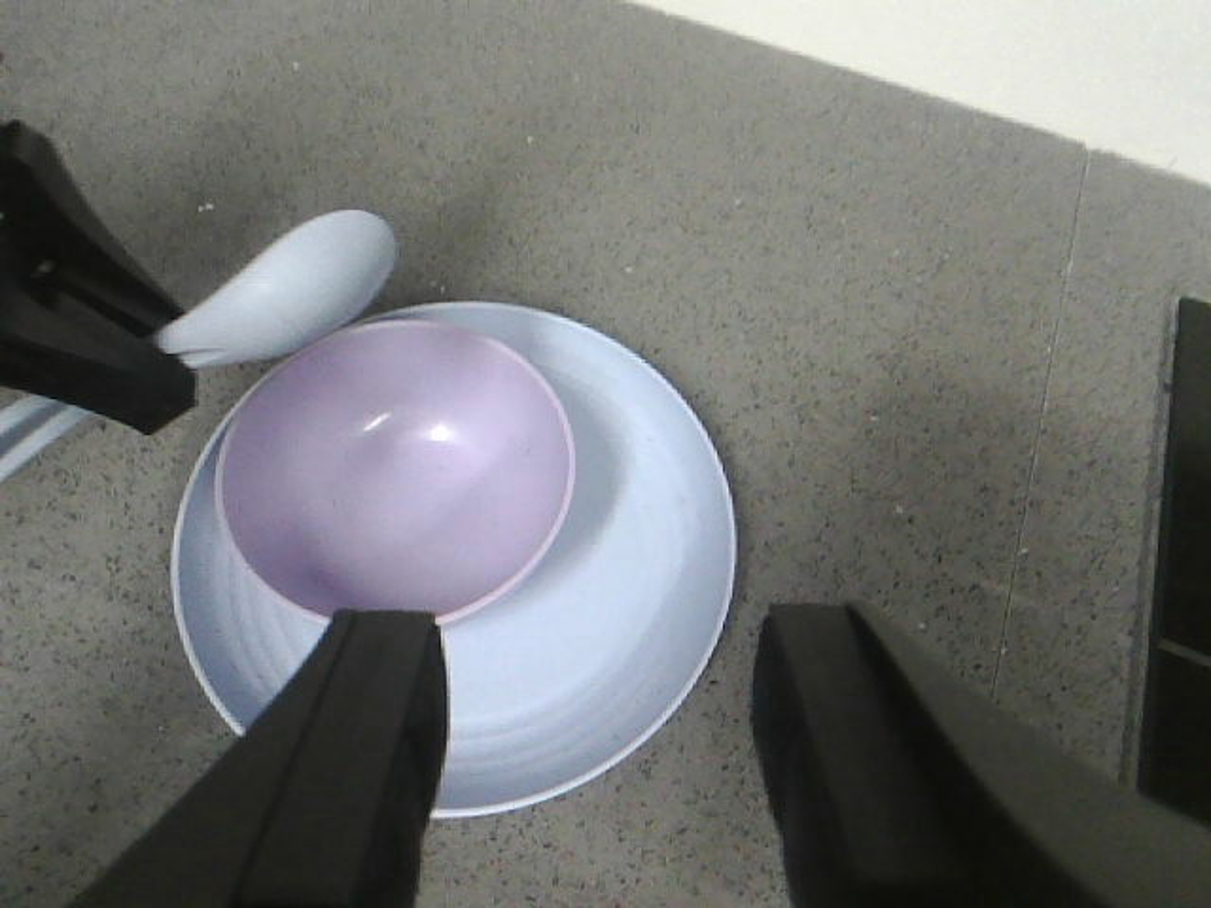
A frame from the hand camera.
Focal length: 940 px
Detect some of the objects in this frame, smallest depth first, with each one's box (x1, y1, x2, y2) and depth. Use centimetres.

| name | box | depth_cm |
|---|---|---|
| light blue plate | [172, 303, 736, 817] | 37.0 |
| purple bowl | [216, 320, 575, 622] | 40.9 |

